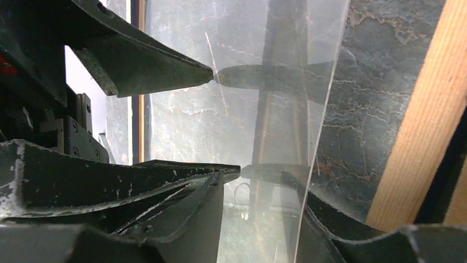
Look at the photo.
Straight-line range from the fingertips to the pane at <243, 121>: 0.053 meters.
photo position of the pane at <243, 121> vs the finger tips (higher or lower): Higher.
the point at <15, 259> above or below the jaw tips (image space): Below.
